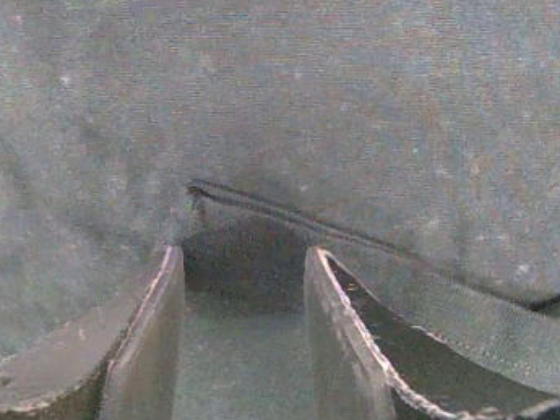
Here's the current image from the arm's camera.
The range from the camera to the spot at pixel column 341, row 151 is 0.150 m.
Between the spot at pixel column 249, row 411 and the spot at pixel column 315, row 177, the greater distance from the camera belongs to the spot at pixel column 249, row 411.
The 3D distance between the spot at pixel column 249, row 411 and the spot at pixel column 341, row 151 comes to 0.080 m.
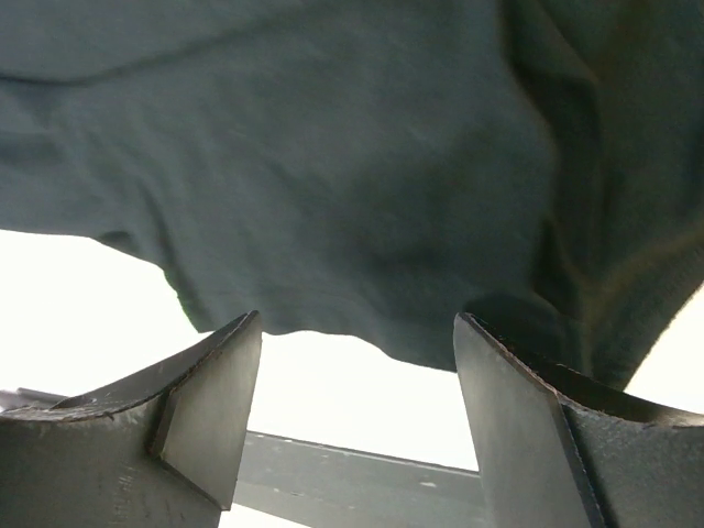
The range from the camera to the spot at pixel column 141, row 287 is 0.266 m.
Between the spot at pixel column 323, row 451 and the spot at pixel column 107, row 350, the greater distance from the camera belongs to the spot at pixel column 107, row 350.
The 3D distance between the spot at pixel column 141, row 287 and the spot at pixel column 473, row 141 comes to 0.226 m.
